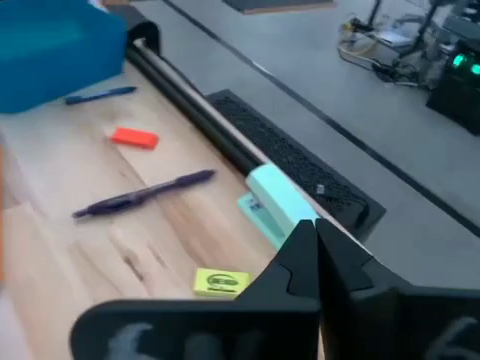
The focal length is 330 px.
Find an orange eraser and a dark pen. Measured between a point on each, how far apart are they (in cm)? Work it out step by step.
Orange eraser: at (130, 136), depth ~ 36.8 cm
Dark pen: at (127, 200), depth ~ 30.7 cm
Gap across the image ~ 7.3 cm
Depth gap = 36.8 - 30.7 = 6.1 cm
Distance = sqrt(gap across the image**2 + depth gap**2) = sqrt(7.3**2 + 6.1**2) = 9.5 cm
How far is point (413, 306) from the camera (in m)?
0.040
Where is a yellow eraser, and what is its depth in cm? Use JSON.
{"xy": [219, 283], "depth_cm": 27.1}
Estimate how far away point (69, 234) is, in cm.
27.8
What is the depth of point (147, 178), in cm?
33.9
